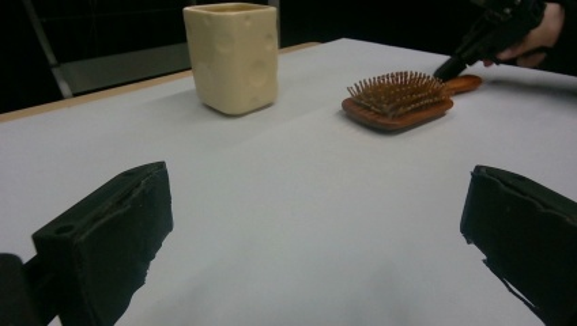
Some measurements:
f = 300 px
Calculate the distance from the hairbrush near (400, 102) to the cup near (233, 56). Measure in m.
Approximately 0.183 m.
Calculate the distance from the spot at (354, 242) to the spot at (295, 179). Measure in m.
Approximately 0.076 m.
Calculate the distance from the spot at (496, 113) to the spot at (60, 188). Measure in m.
Approximately 0.461 m.
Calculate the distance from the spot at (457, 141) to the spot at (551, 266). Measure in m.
Approximately 0.265 m.
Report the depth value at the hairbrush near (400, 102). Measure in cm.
That's 31.4 cm.
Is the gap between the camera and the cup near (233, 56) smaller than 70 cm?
yes
